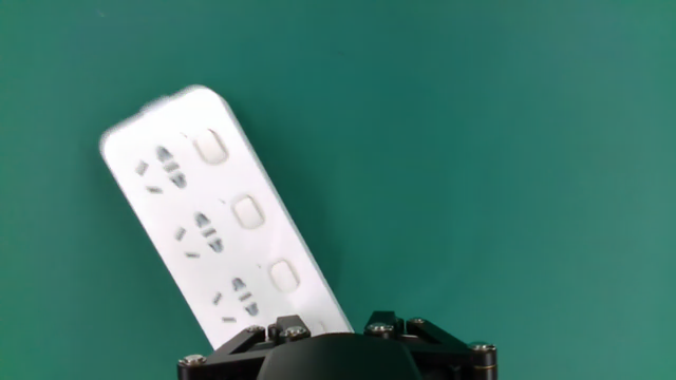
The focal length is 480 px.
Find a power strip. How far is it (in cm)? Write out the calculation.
Pixel: (176, 152)
Opposite edges: (166, 265), (281, 200)
Size in pixels = √((281 − 166)² + (265 − 200)²) = 132 px
True size ≈ 7.5 cm
Depth = focal length × true size / size in pixels = 480 × 7.5 / 132 = 27.3 cm
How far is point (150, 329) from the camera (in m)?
0.301
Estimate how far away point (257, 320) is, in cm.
27.8
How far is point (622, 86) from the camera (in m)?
0.312
